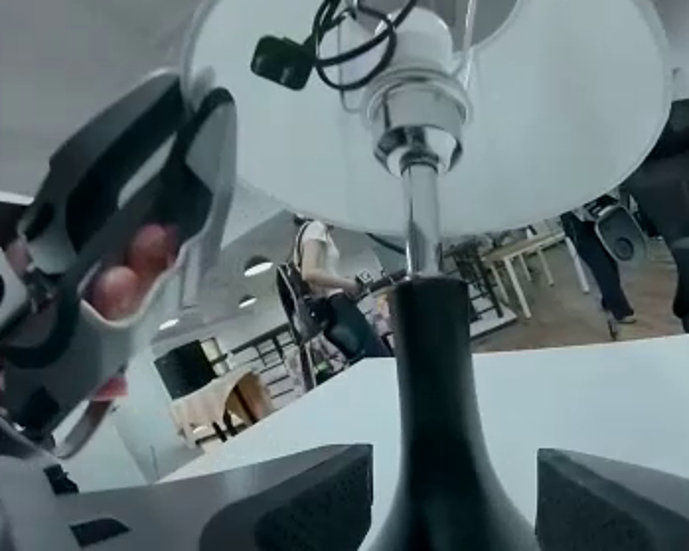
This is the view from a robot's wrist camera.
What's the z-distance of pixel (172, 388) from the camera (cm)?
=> 306.4
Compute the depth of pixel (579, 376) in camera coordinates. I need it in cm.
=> 22.0
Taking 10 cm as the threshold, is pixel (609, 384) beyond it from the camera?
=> Yep
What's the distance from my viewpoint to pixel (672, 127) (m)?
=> 0.535
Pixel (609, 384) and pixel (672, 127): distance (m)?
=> 1.041
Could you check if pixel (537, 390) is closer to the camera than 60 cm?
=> Yep
